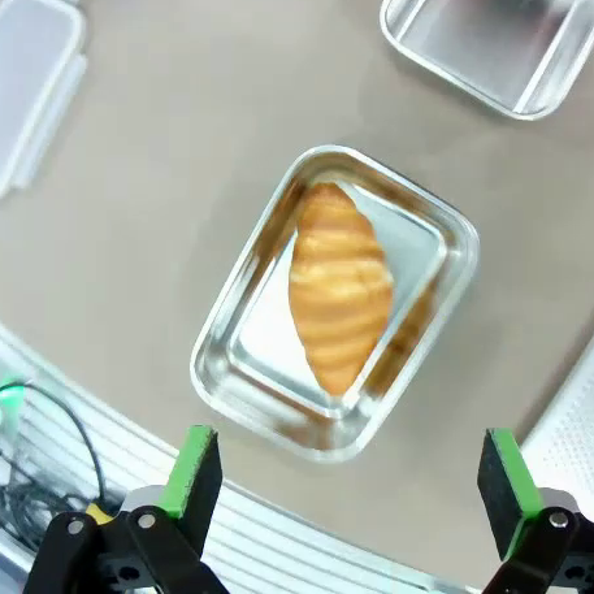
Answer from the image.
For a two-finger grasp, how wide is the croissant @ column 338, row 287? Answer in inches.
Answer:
About 2.7 inches.
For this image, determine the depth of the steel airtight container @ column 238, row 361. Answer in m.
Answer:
0.342 meters or so.
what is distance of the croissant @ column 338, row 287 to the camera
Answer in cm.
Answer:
Close to 29.2 centimeters.
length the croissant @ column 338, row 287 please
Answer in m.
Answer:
close to 0.141 meters
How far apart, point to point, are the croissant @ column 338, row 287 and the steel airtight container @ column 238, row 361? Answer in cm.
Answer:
Looks like 10.7 centimeters.
